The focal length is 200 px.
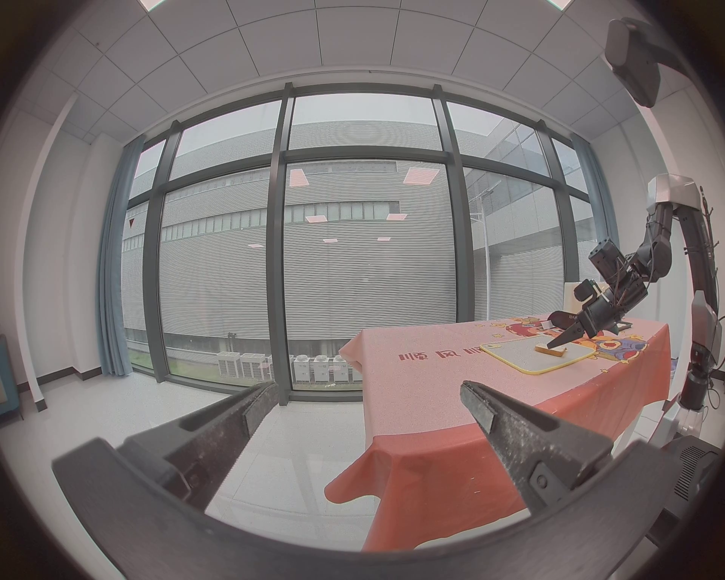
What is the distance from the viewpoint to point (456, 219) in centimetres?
148.4

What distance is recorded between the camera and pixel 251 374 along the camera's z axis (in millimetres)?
1527

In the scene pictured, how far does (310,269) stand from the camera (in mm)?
1528

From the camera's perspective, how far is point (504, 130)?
1.504 meters

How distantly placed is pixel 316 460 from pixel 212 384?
134.7cm

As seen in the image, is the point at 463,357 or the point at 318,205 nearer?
the point at 463,357

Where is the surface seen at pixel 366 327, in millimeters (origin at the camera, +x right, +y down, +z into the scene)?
(36, 306, 1550)

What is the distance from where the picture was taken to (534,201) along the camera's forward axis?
1.547m

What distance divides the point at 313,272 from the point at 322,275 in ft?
0.235

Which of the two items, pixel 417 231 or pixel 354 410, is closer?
pixel 354 410

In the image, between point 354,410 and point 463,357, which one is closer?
point 463,357

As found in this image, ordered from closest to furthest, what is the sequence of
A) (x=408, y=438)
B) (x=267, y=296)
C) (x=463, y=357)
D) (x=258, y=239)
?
1. (x=408, y=438)
2. (x=463, y=357)
3. (x=267, y=296)
4. (x=258, y=239)

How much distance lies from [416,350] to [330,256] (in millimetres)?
1188

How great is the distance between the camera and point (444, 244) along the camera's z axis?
1.555 m

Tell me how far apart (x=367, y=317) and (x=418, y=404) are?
1.297 meters

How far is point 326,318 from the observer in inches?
60.71

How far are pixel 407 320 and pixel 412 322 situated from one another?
4.0 cm

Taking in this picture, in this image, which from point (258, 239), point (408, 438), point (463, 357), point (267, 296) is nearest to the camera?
point (408, 438)

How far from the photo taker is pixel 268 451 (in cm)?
90.8

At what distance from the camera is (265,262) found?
1.488 meters

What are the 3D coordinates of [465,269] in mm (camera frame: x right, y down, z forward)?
(804, -150, 1429)

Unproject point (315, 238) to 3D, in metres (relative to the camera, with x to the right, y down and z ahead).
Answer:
(-0.366, -0.402, 1.522)

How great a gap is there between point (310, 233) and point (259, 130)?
1.176 m
